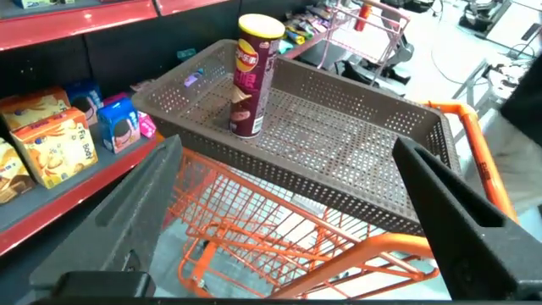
Question: How far back from the lens is the upright can seen at (x=253, y=76)?
Answer: 0.452 metres.

Question: Give me the range from the camera to the point at (x=55, y=30).
Answer: 0.477 metres.

Question: depth from camera for the point at (x=223, y=30)
Answer: 1.245 metres.

Question: How far back from the lens is the point at (x=437, y=174)?
Answer: 0.102 metres.

Question: What depth would a depth sensor at the camera report for the point at (x=149, y=109)?
Answer: 0.448 metres.

Question: distance camera the point at (x=185, y=36)
Answer: 1.065 metres.

Question: how far is it the upright can seen at (x=253, y=76) to the point at (x=55, y=30)
Answer: 0.354 metres.

